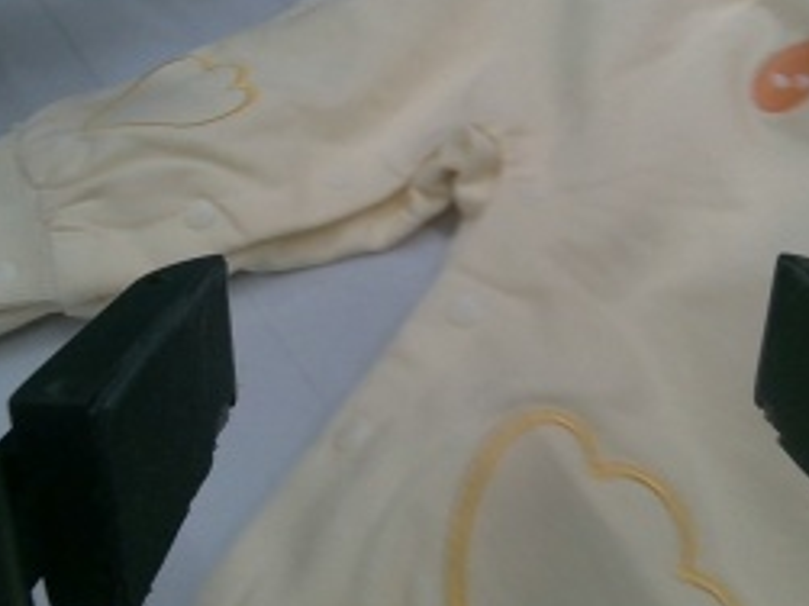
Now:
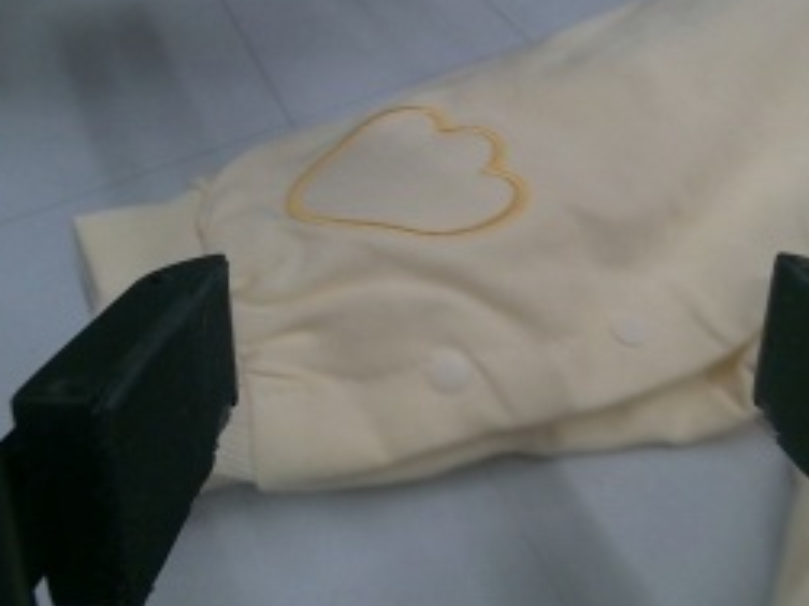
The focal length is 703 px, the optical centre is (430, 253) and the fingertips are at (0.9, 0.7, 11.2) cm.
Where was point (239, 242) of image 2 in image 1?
[42, 152]
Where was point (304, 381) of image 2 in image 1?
[91, 231]
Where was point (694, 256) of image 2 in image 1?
[388, 128]
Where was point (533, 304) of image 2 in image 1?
[259, 163]
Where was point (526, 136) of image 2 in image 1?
[266, 63]
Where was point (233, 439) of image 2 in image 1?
[40, 273]
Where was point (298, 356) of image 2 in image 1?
[85, 215]
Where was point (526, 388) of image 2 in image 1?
[256, 219]
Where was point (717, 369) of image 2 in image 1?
[398, 195]
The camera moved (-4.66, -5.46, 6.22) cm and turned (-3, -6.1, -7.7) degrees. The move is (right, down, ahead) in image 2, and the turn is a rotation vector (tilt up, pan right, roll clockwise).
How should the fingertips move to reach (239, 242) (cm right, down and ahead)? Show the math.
Same point in image 1: (42, 152)
Lens distortion: small
With the camera's turn undone = (42, 152) rotated by (3, 6.1, 7.7) degrees = (149, 76)
Parallax in y = 76 − 242 = -166 px
Pixels from centre = 76 − 253 = -177 px
Depth = (focal length × move down − pixels from centre × move ahead) / parallax = (703 × (-5.46) − (-177) × 6.22) / (-166) = (-3838.38 − (-1100.94)) / (-166) = -2737.44 / (-166) = 16.5 cm
Right of the camera = (x − centre x) × depth / focal length = (239 − 430) × 16.5 / 703 = -4.5 cm
Down from the camera = (y − centre y) × depth / focal length = (242 − 253) × 16.5 / 703 = -0.3 cm
Offset = (right, down, depth) − fingertips = (-4.5, -0.3, 16.5) − (0.9, 0.7, 11.2) = (-5.4, -1.0, 5.3) cm
Between the fingers? no
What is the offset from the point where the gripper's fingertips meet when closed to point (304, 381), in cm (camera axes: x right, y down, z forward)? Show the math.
Same point in image 1: (91, 231)
Lens distortion: small
With the camera's turn undone = (91, 231) rotated by (3, 6.1, 7.7) degrees = (186, 157)
Parallax in y = 157 − 381 = -224 px
Pixels from centre = 157 − 253 = -96 px
Depth = (focal length × move down − pixels from centre × move ahead) / parallax = (703 × (-5.46) − (-96) × 6.22) / (-224) = (-3838.38 − (-597.12)) / (-224) = -3241.26 / (-224) = 14.5 cm
Right of the camera = (x − centre x) × depth / focal length = (304 − 430) × 14.5 / 703 = -2.6 cm
Down from the camera = (y − centre y) × depth / focal length = (381 − 253) × 14.5 / 703 = 2.6 cm
Offset = (right, down, depth) − fingertips = (-2.6, 2.6, 14.5) − (0.9, 0.7, 11.2) = (-3.5, 1.9, 3.3) cm
Between the fingers? no
